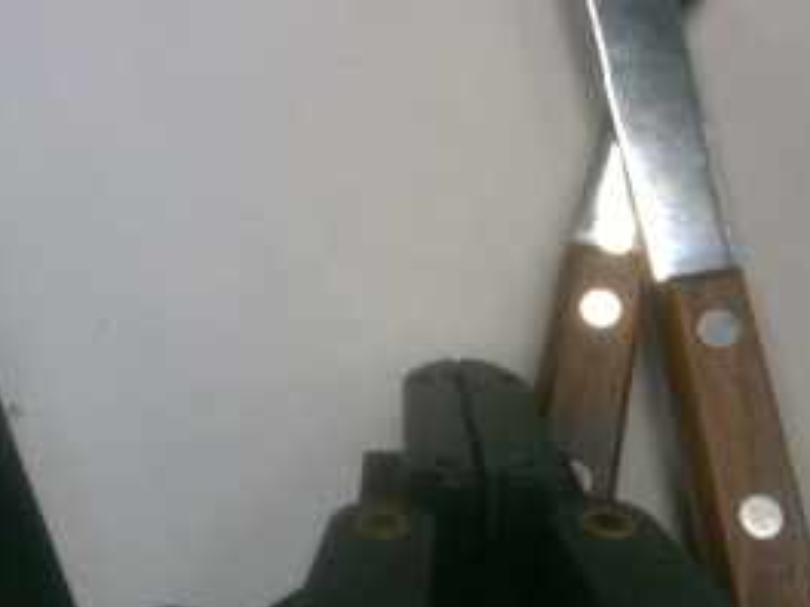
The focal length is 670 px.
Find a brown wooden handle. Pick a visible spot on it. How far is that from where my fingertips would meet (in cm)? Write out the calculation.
Where the fingertips would meet: pixel (450, 407), depth ≈ 11.2 cm
Brown wooden handle: pixel (753, 528), depth ≈ 8.2 cm
Ahead = object depth - fingertip depth = 8.2 - 11.2 = -3.0 cm
Right of the fingertips ≈ 3.5 cm
Down from the fingertips ≈ 1.3 cm
Straight-line distance = √(ahead² + right² + down²) = √((-3.0)² + 3.5² + 1.3²) = 4.8 cm
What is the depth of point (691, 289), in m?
0.106
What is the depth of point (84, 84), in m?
0.133
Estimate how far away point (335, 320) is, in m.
0.119
